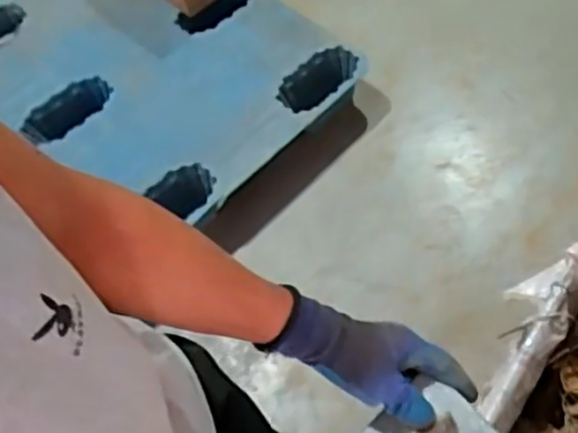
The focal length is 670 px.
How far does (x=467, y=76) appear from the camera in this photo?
5.753 ft

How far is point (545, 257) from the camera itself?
151.7cm

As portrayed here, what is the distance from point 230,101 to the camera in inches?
71.48

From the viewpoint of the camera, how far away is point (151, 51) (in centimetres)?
184.8

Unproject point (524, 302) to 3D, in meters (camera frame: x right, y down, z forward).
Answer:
(0.450, 0.166, 1.249)

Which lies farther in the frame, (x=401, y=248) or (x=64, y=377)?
(x=401, y=248)

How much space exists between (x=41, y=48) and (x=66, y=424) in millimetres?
1783

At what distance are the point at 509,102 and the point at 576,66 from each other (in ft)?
0.695

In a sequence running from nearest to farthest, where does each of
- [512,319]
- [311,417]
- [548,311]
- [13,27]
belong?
[548,311] < [512,319] < [311,417] < [13,27]

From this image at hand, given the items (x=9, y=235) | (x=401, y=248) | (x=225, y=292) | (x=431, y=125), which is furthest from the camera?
(x=431, y=125)

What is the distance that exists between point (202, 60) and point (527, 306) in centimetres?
106.9

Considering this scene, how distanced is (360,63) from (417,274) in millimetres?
537

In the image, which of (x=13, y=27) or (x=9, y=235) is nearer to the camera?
(x=9, y=235)

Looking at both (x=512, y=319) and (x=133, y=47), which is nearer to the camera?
(x=512, y=319)

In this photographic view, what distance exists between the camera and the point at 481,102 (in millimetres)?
1730

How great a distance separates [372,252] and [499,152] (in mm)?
417

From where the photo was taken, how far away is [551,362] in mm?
1205

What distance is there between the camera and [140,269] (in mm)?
501

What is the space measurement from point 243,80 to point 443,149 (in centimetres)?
56.5

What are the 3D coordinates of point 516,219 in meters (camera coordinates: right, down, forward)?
(0.547, 0.010, 1.555)

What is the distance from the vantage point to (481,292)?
153.0cm

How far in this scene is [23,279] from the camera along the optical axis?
31.2 cm

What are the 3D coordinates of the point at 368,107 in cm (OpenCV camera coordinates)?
(21.3, -29.4, 177.3)
